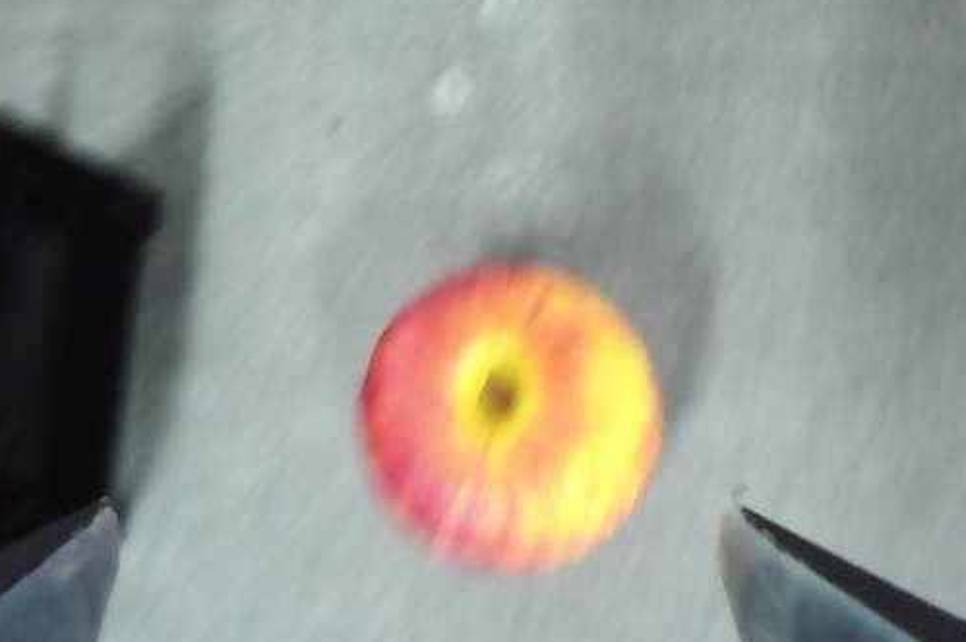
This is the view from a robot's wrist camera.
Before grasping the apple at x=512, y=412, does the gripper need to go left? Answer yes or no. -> No.
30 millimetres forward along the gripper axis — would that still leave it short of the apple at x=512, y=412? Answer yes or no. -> Yes.
